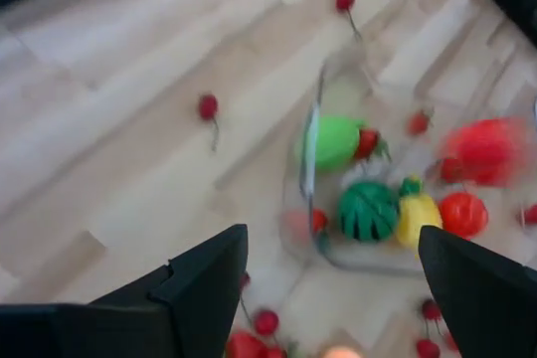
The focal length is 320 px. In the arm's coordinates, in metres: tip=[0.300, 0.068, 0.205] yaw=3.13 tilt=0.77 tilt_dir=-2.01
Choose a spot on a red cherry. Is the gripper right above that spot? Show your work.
Red cherry: pixel (267, 318)
Going straight down, the gripper lands at: (234, 274)
Gap right in the image ≈ 0.029 m
Gap up in the image ≈ -0.037 m
Image right, in the arm's axes = (cos(yaw), sin(yaw)) = (cos(3.13), sin(3.13)) = (-1.000, 0.012)
Image up, in the arm's axes = (-sin(yaw), cos(yaw)) = (-0.012, -1.000)
Move = gap right · image right + gap up · image up = 0.029 · (-1.000, 0.012) + (-0.037) · (-0.012, -1.000) = (-0.029, 0.037) m
Goal = tip + move = (0.300, 0.068) + (-0.029, 0.037) = (0.271, 0.105) m
Distance to move = √((-0.029)² + 0.037²) = 0.047 m
Lined up (within 0.02 m)? 0.047 ≥ 0.02, so no
